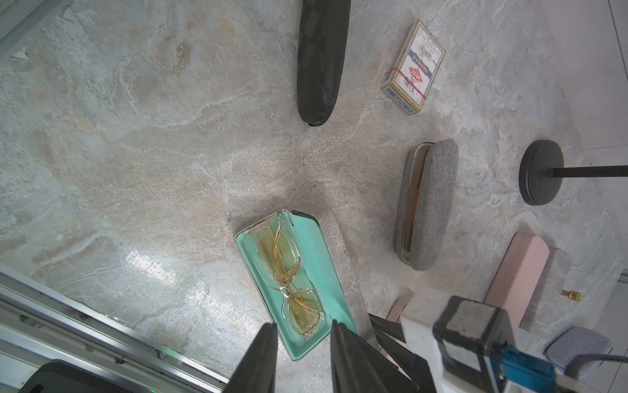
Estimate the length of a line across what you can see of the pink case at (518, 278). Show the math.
Real span ≈ 7.1 cm
Opposite edges: (498, 269), (535, 286)
Apparent span = √((535 - 498)² + (286 - 269)²) = 41 px
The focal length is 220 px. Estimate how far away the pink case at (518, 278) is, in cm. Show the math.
Depth = focal length · real span / apparent span = 220 · 7.1 / 41 = 38.1 cm
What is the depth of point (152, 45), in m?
0.20
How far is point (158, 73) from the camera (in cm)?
20.2
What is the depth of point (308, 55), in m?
0.21
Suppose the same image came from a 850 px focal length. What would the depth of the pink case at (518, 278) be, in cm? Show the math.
Depth = focal length · real span / apparent span = 850 · 7.1 / 41 = 147.2 cm
